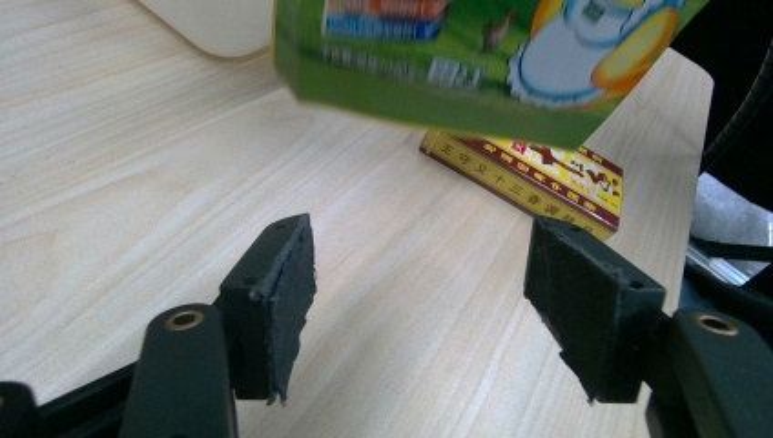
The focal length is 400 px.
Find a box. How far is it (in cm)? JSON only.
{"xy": [562, 185], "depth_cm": 22.2}
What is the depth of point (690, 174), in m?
0.323
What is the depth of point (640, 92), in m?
0.380
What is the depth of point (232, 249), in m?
0.170
